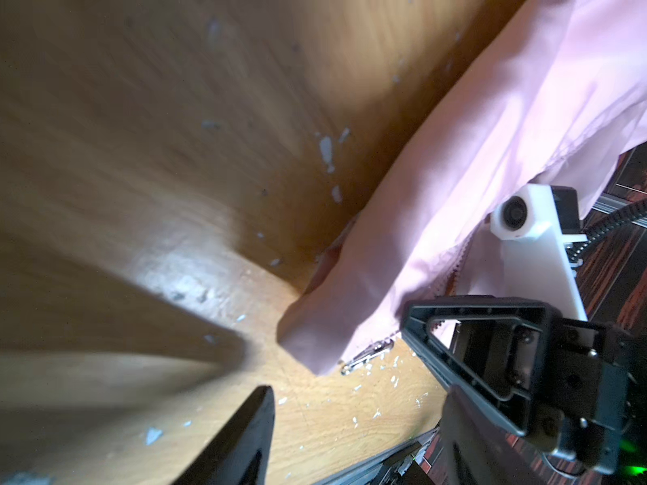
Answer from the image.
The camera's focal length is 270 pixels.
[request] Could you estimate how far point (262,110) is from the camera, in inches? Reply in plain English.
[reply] Roughly 2.7 inches.
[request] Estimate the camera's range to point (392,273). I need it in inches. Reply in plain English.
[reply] Maybe 3.6 inches.
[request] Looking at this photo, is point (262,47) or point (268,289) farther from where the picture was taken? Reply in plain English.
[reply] It's point (268,289).
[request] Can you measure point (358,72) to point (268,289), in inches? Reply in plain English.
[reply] approx 2.7 inches
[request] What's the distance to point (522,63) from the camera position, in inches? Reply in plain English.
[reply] About 3.2 inches from the camera.
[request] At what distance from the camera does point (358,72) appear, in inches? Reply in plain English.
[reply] Looks like 3.1 inches.
